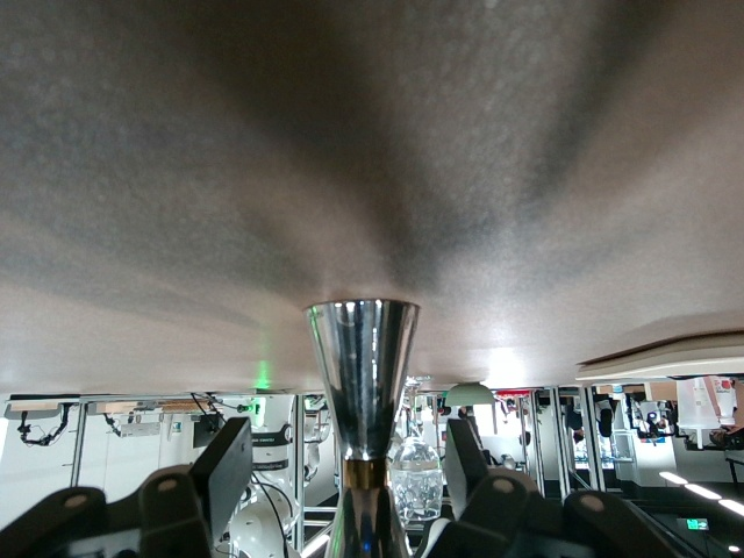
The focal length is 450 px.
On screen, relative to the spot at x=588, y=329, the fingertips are lower.
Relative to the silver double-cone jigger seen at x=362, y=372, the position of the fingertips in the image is lower.
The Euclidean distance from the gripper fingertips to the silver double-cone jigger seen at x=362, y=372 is 3.9 cm.
